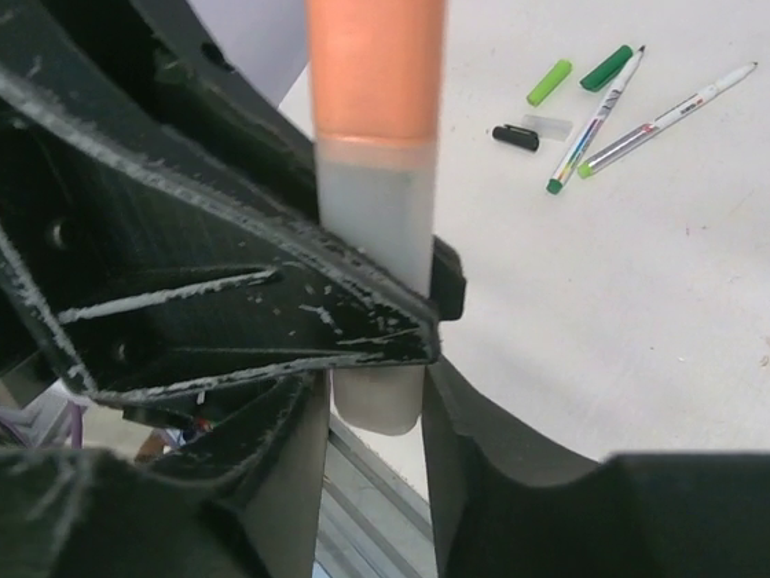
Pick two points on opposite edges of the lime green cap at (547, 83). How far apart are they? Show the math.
True size ≈ 4.5 cm
Opposite edges: (529, 102), (569, 61)
Apparent size = sqrt((569 - 529)^2 + (102 - 61)^2) = 57 px
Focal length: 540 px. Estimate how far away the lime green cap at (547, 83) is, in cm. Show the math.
Depth = focal length * true size / apparent size = 540 * 4.5 / 57 = 42.6 cm
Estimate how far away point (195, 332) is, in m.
0.123
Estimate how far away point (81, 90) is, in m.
0.096
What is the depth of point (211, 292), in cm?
11.4
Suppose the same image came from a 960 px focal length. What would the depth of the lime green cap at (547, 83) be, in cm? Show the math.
Depth = focal length * true size / apparent size = 960 * 4.5 / 57 = 75.8 cm
